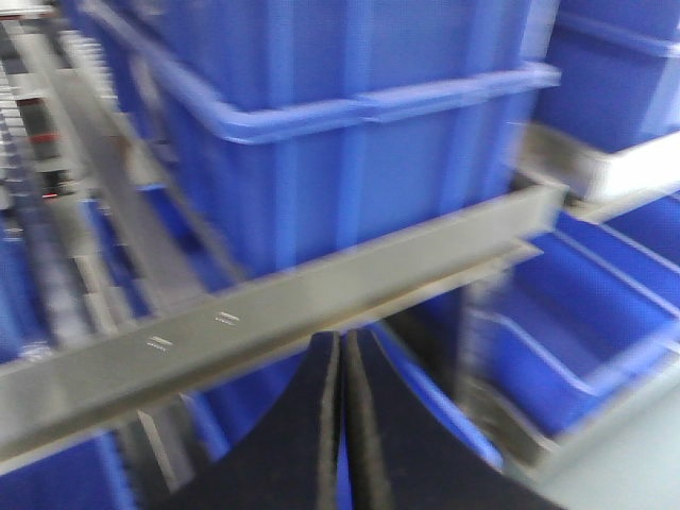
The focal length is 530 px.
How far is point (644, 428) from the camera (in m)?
1.23
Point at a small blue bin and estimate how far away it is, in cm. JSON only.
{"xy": [617, 98], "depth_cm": 68.1}
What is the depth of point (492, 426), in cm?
109.3
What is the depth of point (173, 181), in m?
0.66
